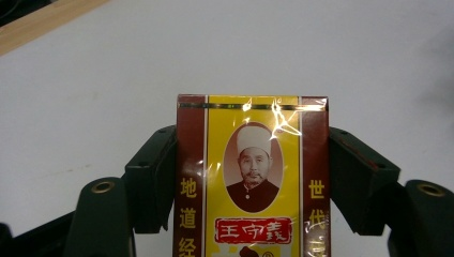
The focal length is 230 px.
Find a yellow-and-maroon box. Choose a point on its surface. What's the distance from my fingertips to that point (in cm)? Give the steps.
Where the fingertips would meet: at (246, 144), depth ~ 11.4 cm
Yellow-and-maroon box: at (253, 192), depth ~ 7.9 cm
Ahead = object depth - fingertip depth = 7.9 - 11.4 = -3.5 cm
Right of the fingertips ~ -0.1 cm
Down from the fingertips ~ 1.4 cm
Total distance = sqrt(ahead**2 + right**2 + down**2) = sqrt((-3.5)**2 + (-0.1)**2 + 1.4**2) = 3.8 cm
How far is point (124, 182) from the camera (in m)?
0.07
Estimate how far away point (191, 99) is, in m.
0.09
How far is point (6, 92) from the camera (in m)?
0.22
